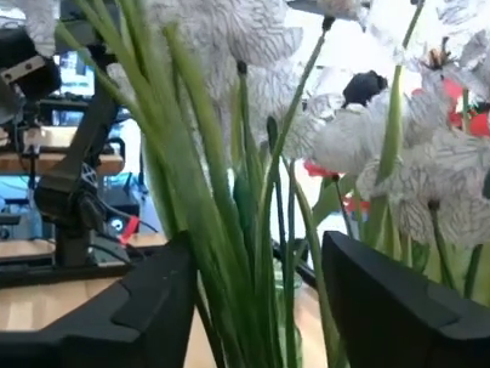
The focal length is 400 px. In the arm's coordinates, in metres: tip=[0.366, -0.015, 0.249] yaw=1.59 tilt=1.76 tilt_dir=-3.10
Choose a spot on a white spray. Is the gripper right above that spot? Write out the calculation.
White spray: pixel (246, 151)
Going straight down, the gripper lands at: (270, 250)
Offset right in the picture ≈ -0.008 m
Offset up in the picture ≈ 0.002 m
Picture right, in the arm's axes = (cos(yaw), sin(yaw)) = (cos(1.59), sin(1.59)) = (-0.019, 1.000)
Picture up, in the arm's axes = (-sin(yaw), cos(yaw)) = (-1.000, -0.019)
Move = offset right · picture right + offset up · picture up = -0.008 · (-0.019, 1.000) + 0.002 · (-1.000, -0.019) = (-0.002, -0.008) m
New position = tip + move = (0.366, -0.015) + (-0.002, -0.008) = (0.364, -0.023) m
Distance to move = √((-0.002)² + (-0.008)²) = 0.008 m
Lined up (within 0.02 m)? 0.008 < 0.02, so yes
